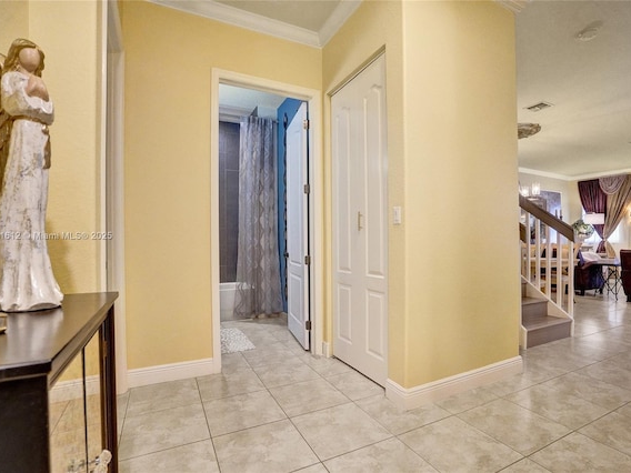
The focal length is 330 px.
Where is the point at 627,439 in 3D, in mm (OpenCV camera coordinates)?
(1582, 1028, 1650)

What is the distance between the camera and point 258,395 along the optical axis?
2.23 meters

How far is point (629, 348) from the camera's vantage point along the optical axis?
3012 mm

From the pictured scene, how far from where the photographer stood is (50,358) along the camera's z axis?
531mm

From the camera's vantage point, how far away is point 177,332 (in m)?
2.52

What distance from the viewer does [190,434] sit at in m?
1.79

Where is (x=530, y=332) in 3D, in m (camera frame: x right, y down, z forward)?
(2.04, 0.91, 3.11)

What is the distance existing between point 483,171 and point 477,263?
67 cm

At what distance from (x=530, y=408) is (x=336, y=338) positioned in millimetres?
1448

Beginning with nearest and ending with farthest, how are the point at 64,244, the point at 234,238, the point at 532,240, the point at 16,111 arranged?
the point at 16,111
the point at 64,244
the point at 234,238
the point at 532,240

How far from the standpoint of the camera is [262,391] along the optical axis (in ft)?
7.54

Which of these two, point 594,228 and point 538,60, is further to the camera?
point 594,228

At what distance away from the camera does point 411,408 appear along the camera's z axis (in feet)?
6.60

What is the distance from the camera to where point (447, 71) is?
2202 millimetres

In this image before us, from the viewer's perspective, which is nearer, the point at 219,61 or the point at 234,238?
the point at 219,61

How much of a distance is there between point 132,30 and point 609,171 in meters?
10.9

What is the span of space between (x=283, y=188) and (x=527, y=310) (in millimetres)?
3075

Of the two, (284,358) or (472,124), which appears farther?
(284,358)

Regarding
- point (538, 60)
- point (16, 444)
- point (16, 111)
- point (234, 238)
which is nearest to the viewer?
point (16, 444)

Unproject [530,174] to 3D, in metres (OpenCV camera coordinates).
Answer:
(5.70, -1.63, 8.69)

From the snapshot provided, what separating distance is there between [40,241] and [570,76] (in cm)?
498

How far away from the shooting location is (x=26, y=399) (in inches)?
20.1

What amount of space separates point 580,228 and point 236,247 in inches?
356
